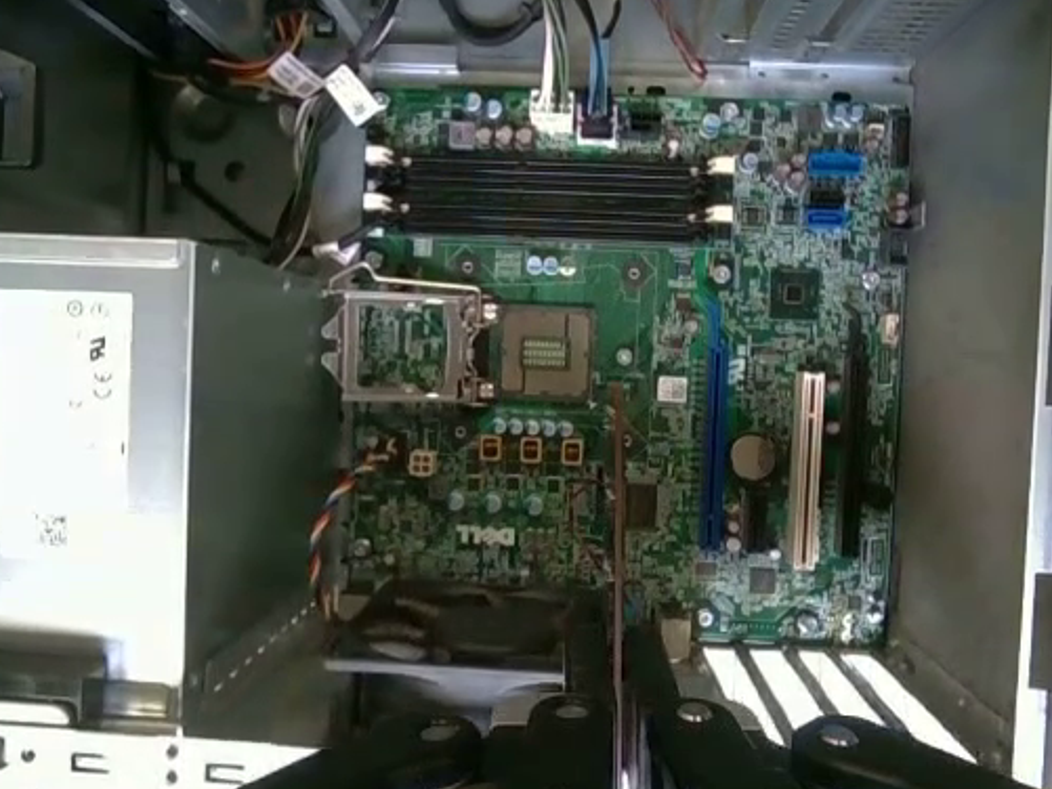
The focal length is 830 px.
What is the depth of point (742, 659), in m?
0.356
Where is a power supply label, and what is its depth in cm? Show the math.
Pixel: (55, 412)
Opposite edges: (55, 545), (60, 293)
Apparent span = √((60 - 55)² + (545 - 293)²) = 252 px
Physical span ≈ 7.3 cm
Depth = focal length × physical span / apparent span = 830 × 7.3 / 252 = 24.0 cm
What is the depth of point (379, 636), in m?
0.258
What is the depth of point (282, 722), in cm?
24.0
